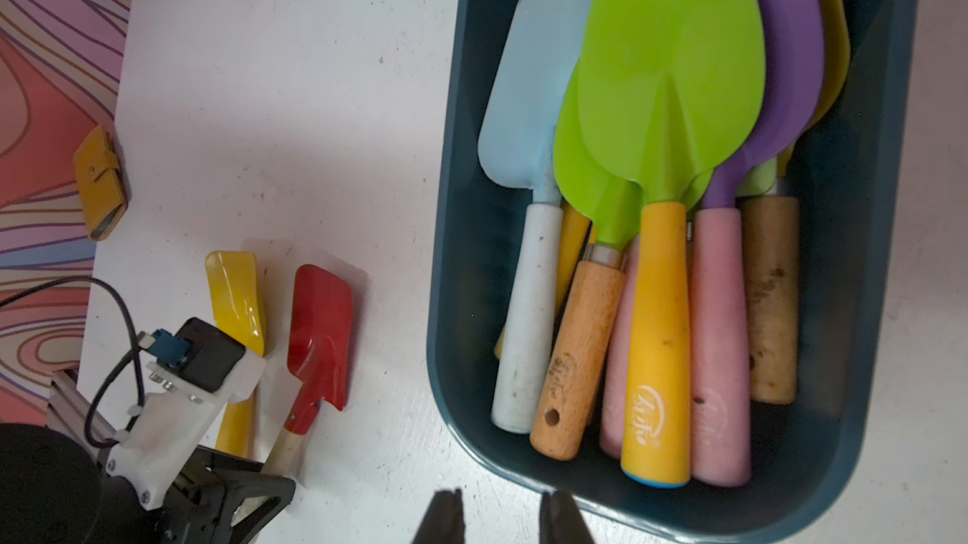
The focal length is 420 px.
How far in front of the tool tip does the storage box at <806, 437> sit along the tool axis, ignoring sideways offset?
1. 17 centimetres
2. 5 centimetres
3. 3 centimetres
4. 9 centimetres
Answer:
2. 5 centimetres
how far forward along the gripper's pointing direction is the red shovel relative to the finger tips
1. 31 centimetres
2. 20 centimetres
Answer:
2. 20 centimetres
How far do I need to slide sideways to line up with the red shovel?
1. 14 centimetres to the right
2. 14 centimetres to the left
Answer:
2. 14 centimetres to the left
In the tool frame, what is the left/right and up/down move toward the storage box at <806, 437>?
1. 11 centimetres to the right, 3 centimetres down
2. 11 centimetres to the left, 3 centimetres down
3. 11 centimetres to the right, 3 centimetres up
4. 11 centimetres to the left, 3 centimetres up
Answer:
1. 11 centimetres to the right, 3 centimetres down
